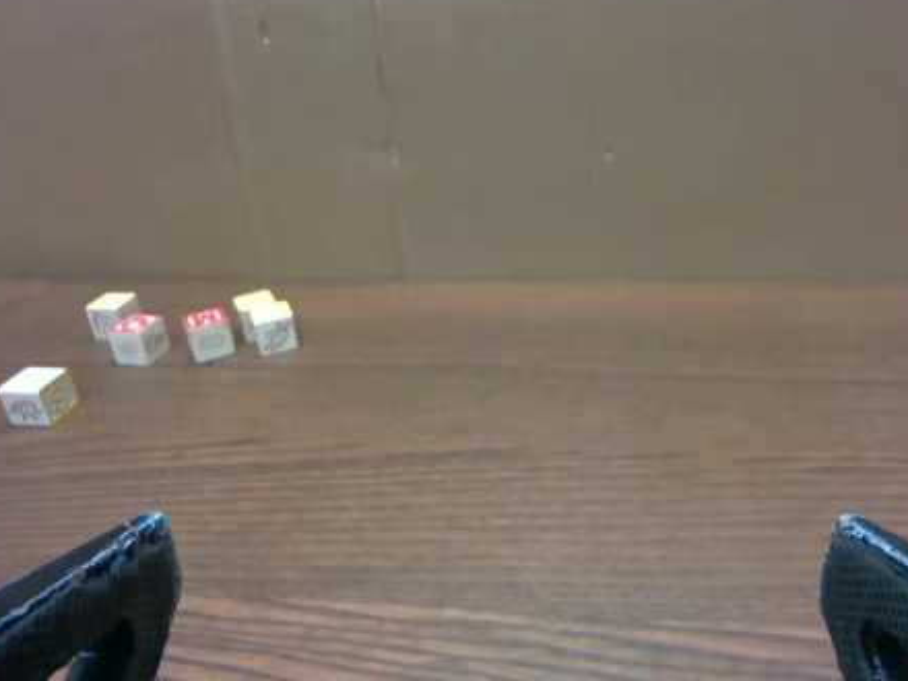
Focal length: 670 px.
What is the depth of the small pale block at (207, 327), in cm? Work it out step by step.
Actual span ≈ 3.9 cm
Opposite edges: (202, 310), (216, 358)
Apparent span = √((216 − 202)² + (358 − 310)²) = 50 px
Distance = focal length × actual span ÷ apparent span = 670 × 3.9 ÷ 50 = 52.3 cm
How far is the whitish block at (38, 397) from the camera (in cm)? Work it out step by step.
Actual span ≈ 3.8 cm
Opposite edges: (38, 368), (38, 424)
Apparent span = 424 − 368 = 56 px
Distance = focal length × actual span ÷ apparent span = 670 × 3.8 ÷ 56 = 45.5 cm
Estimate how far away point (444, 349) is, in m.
0.53
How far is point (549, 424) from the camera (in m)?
0.43
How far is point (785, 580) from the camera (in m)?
0.31
